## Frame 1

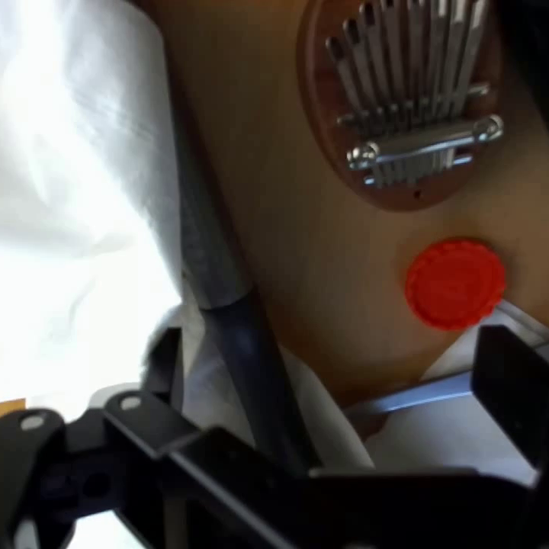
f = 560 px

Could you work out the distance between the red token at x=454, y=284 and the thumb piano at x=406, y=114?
about 0.064 meters
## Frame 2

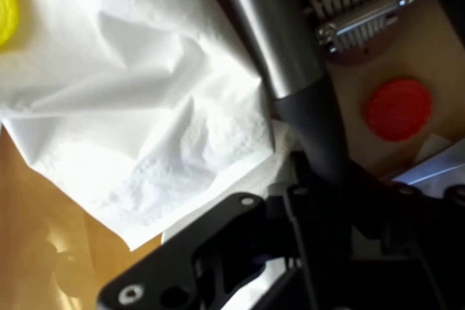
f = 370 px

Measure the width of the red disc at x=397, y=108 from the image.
about 0.033 meters
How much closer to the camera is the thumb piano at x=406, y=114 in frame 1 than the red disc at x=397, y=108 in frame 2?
0.030 meters
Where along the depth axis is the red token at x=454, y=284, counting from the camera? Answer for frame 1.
about 0.185 meters
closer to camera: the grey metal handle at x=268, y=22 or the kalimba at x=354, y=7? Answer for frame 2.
the grey metal handle
